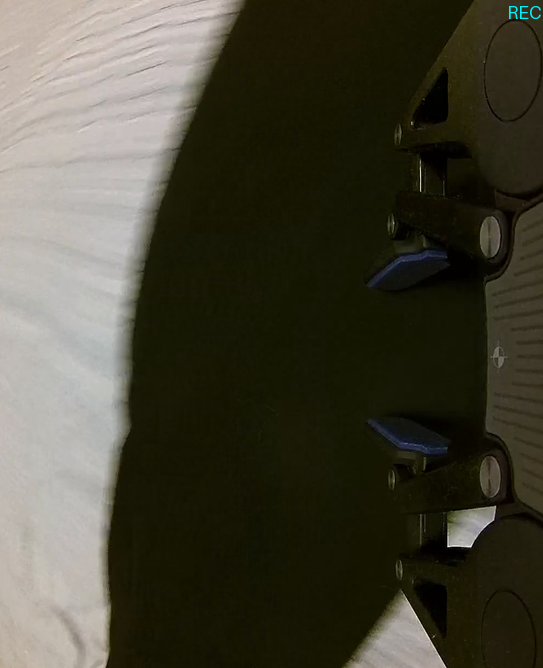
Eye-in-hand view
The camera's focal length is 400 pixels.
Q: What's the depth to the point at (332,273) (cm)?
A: Maybe 14.3 cm.
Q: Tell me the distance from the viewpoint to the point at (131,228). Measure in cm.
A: It's about 20.9 cm away.
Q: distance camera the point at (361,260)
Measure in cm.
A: I'd estimate 13.9 cm.
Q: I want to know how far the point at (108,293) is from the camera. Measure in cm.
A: I'd estimate 21.7 cm.
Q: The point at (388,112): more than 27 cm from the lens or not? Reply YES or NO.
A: NO
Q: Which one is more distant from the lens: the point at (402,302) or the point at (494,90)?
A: The point at (402,302), I'd say.
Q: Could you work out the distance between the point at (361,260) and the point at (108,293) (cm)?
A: I get 14.6 cm.
